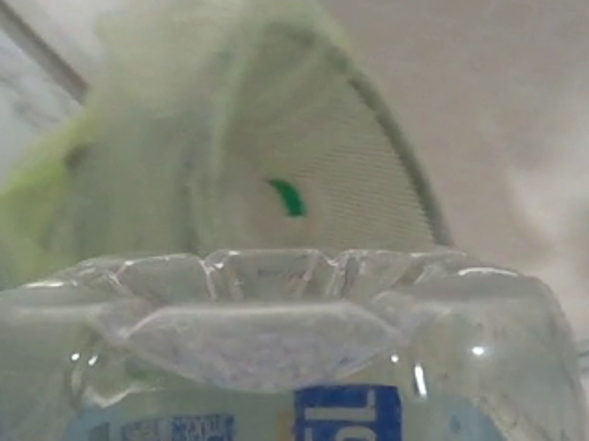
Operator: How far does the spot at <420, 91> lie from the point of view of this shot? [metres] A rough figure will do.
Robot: I'd estimate 0.63 m.
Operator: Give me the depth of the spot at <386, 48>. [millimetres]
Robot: Approximately 599 mm.
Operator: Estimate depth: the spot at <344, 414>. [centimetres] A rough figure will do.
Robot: Around 6 cm.
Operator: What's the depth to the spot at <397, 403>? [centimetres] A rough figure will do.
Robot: Maybe 6 cm.
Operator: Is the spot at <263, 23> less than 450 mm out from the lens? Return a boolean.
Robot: True
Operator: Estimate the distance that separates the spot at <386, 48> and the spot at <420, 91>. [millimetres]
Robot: The distance is about 53 mm.
